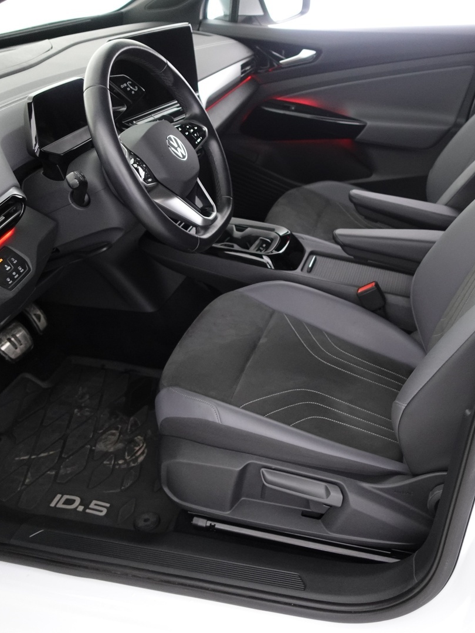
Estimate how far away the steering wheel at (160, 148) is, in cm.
109.9
